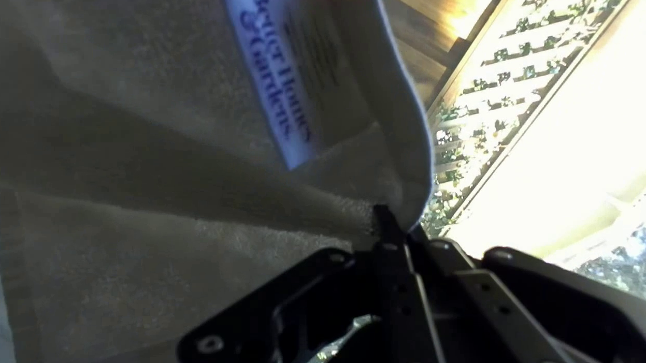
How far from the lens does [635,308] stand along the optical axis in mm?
95

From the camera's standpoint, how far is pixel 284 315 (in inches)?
3.76

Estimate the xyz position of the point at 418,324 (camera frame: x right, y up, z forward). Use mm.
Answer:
(21, -31, 83)

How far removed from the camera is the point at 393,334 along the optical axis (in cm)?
7.9

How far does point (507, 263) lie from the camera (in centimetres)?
11.5

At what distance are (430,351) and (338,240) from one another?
107 mm

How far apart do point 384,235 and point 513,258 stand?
0.140ft

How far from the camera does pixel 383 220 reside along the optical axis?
5.91 inches

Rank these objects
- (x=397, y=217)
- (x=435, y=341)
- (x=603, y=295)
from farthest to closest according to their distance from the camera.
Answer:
(x=397, y=217)
(x=603, y=295)
(x=435, y=341)

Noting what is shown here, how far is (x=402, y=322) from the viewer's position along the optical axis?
0.084 metres

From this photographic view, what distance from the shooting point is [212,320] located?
9.3cm

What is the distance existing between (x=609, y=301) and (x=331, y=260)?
7.5cm

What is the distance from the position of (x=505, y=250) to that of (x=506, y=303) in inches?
1.34

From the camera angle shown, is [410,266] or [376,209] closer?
[410,266]

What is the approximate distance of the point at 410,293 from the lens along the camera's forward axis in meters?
0.095

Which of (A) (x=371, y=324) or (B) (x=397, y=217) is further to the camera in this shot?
(B) (x=397, y=217)

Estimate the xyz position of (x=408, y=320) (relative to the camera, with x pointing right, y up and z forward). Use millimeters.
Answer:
(19, -31, 85)

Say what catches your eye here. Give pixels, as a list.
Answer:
- towel [163,144]
